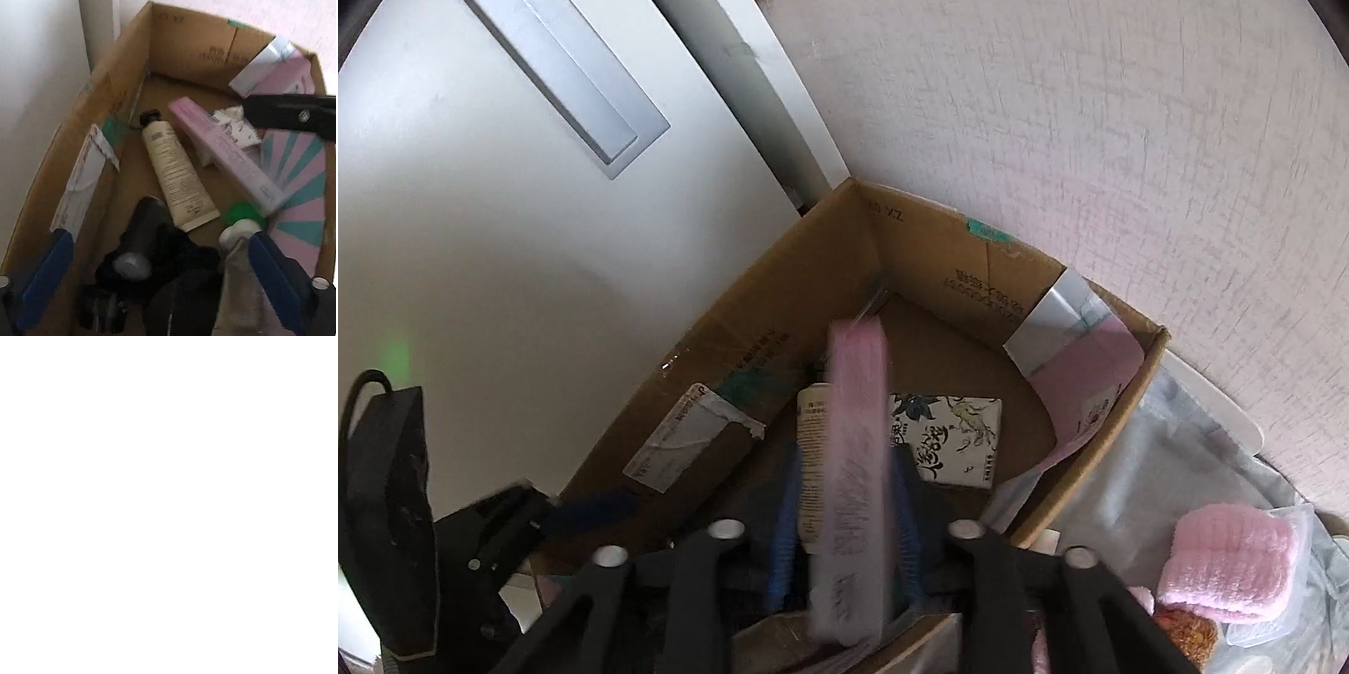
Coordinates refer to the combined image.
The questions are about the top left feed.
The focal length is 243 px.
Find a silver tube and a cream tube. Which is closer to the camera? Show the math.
Silver tube: at (237, 280), depth: about 15.1 cm
Cream tube: at (172, 170), depth: about 20.9 cm
Compare the depths: 15.1 < 20.9
Closer to the camera: silver tube
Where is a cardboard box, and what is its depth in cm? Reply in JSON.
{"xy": [99, 83], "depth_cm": 13.8}
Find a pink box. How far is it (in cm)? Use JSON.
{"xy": [225, 151], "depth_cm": 20.1}
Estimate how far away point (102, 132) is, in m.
0.163
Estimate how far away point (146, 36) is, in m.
0.213
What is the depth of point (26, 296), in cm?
6.4
